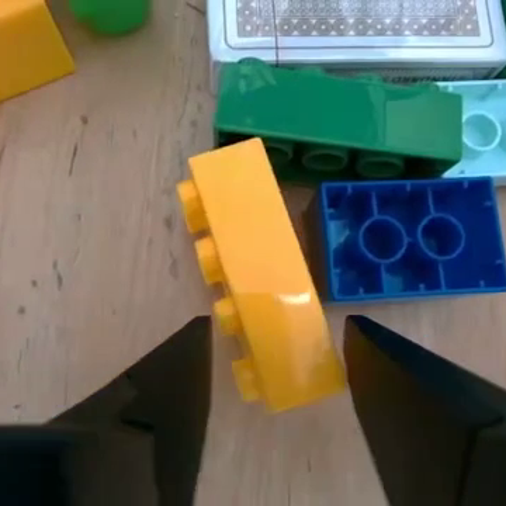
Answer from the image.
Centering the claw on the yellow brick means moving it 0.006 meters left and 0.014 meters up.
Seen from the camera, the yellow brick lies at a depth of 0.105 meters.
